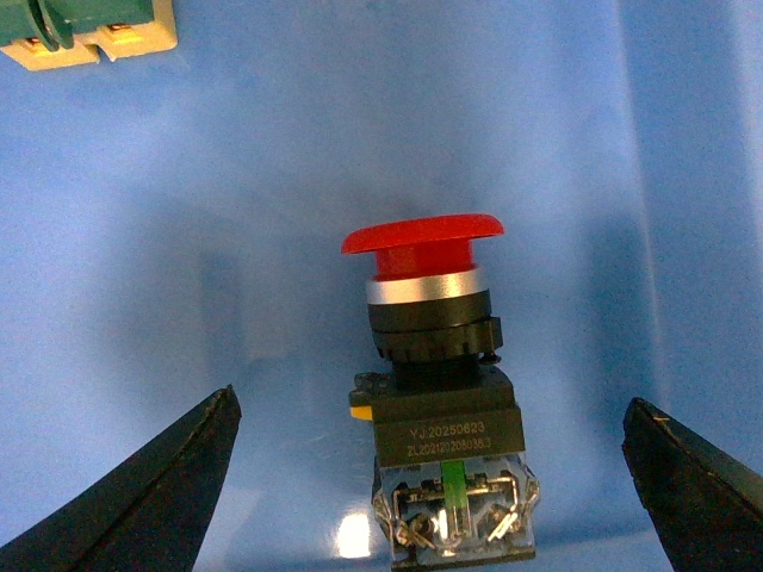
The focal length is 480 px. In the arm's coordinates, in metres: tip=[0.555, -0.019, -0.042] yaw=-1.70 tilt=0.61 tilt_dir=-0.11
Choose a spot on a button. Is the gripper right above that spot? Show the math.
Button: at (434, 392)
Spot straight below the gripper: (422, 393)
Error right in the picture: about 0.002 m
Error up in the picture: about 0.000 m
Picture right, in the arm's axes = (cos(yaw), sin(yaw)) = (cos(-1.70), sin(-1.70)) = (-0.129, -0.992)
Picture up, in the arm's axes = (-sin(yaw), cos(yaw)) = (0.992, -0.129)
Move = error right * picture right + error up * picture up = 0.002 * (-0.129, -0.992) + 0.000 * (0.992, -0.129) = (0.000, -0.002) m
Goal = tip + move = (0.555, -0.019) + (0.000, -0.002) = (0.555, -0.021) m
Distance to move = sqrt(0.000^2 + (-0.002)^2) = 0.002 m
Lined up (within 0.02 m)? 0.002 < 0.02, so yes
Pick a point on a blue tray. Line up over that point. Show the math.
Blue tray: at (179, 240)
Spot straight below the gripper: (422, 393)
Error right in the picture: about -0.068 m
Error up in the picture: about 0.039 m
Picture right, in the arm's axes = (cos(yaw), sin(yaw)) = (cos(-1.70), sin(-1.70)) = (-0.129, -0.992)
Picture up, in the arm's axes = (-sin(yaw), cos(yaw)) = (0.992, -0.129)
Move = error right * picture right + error up * picture up = -0.068 * (-0.129, -0.992) + 0.039 * (0.992, -0.129) = (0.047, 0.062) m
Goal = tip + move = (0.555, -0.019) + (0.047, 0.062) = (0.602, 0.043) m
Distance to move = sqrt(0.047^2 + 0.062^2) = 0.078 m
Lined up to begin with (within 0.02 m)? 0.078 >= 0.02, so no
